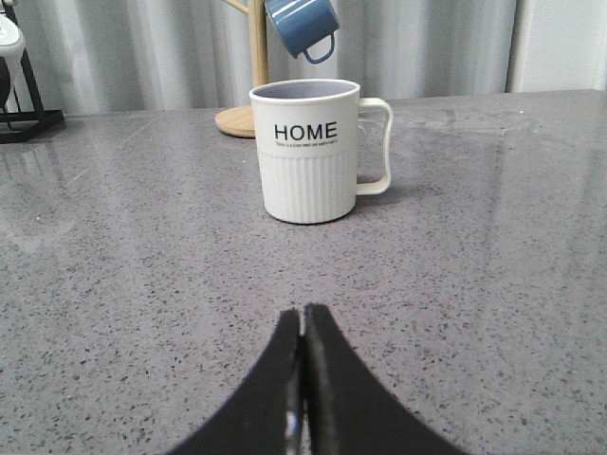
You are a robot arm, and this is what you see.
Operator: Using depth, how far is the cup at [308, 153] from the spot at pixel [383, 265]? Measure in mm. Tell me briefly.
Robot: roughly 96 mm
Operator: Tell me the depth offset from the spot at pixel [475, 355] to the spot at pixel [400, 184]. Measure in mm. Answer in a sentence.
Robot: The spot at pixel [400, 184] sits 198 mm further back.
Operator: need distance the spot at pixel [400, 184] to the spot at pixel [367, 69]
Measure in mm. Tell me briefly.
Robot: About 390 mm, straight-line.
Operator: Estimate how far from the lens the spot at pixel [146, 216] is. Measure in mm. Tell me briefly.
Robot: Around 386 mm.
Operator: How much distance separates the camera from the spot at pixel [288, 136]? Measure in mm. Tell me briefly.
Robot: Approximately 327 mm.
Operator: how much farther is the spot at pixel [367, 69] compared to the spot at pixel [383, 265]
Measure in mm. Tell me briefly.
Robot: Something like 452 mm.
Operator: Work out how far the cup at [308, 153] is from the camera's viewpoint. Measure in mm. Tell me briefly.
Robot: 332 mm.
